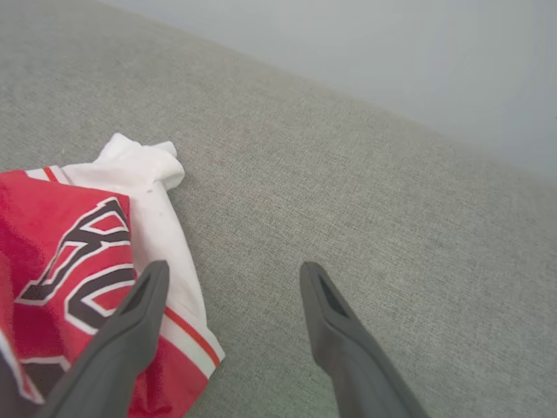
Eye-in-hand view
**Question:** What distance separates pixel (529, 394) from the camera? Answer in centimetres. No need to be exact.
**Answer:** Its depth is about 19 cm.

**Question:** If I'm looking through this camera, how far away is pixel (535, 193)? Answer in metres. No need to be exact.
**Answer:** Its depth is about 0.29 m.

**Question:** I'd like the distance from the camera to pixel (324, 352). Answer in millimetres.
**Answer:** The camera is 85 mm from pixel (324, 352).

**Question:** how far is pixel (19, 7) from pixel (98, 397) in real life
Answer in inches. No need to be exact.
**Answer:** Around 18 in.

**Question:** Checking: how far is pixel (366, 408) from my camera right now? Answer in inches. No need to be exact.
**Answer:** Depth: 3 in.

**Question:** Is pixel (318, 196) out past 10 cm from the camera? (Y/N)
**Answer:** Y

